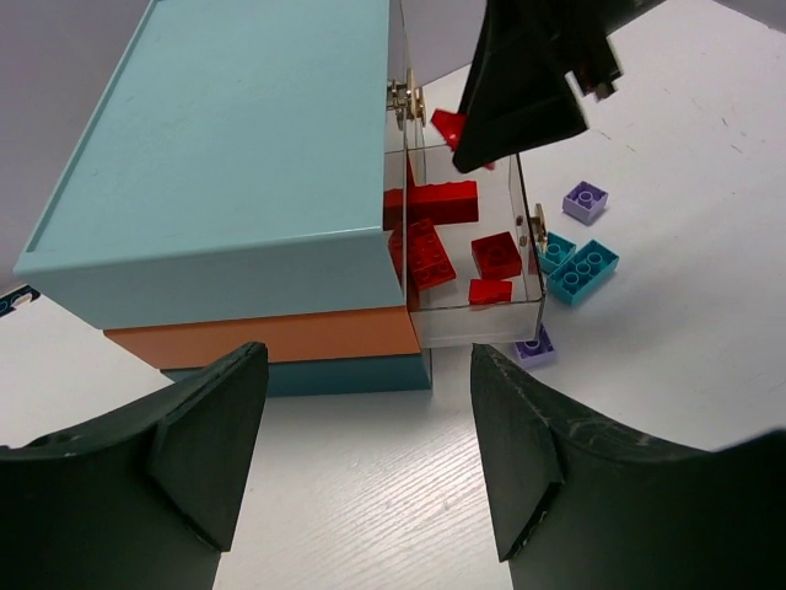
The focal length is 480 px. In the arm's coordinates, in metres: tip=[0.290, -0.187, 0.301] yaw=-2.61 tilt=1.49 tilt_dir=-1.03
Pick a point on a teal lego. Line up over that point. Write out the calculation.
Teal lego: pixel (582, 273)
Where the gripper would land: (441, 522)
Gap right in the image ≈ 0.153 m
Gap up in the image ≈ 0.214 m
Image right, in the arm's axes = (cos(yaw), sin(yaw)) = (cos(-2.61), sin(-2.61)) = (-0.862, -0.507)
Image up, in the arm's axes = (-sin(yaw), cos(yaw)) = (0.507, -0.862)
Move = gap right × image right + gap up × image up = 0.153 × (-0.862, -0.507) + 0.214 × (0.507, -0.862) = (-0.023, -0.262) m
New position = tip + move = (0.290, -0.187) + (-0.023, -0.262) = (0.267, -0.449) m
Distance to move = √((-0.023)² + (-0.262)²) = 0.263 m
Lined up to begin with (within 0.02 m)? 0.263 ≥ 0.02, so no
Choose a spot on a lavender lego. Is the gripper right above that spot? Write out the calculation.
Lavender lego: pixel (582, 203)
Where the gripper would land: (441, 522)
Gap right in the image ≈ 0.168 m
Gap up in the image ≈ 0.294 m
Image right, in the arm's axes = (cos(yaw), sin(yaw)) = (cos(-2.61), sin(-2.61)) = (-0.862, -0.507)
Image up, in the arm's axes = (-sin(yaw), cos(yaw)) = (0.507, -0.862)
Move = gap right × image right + gap up × image up = 0.168 × (-0.862, -0.507) + 0.294 × (0.507, -0.862) = (0.004, -0.339) m
New position = tip + move = (0.290, -0.187) + (0.004, -0.339) = (0.294, -0.526) m
Distance to move = √(0.004² + (-0.339)²) = 0.339 m
Lined up (within 0.02 m)? 0.339 ≥ 0.02, so no
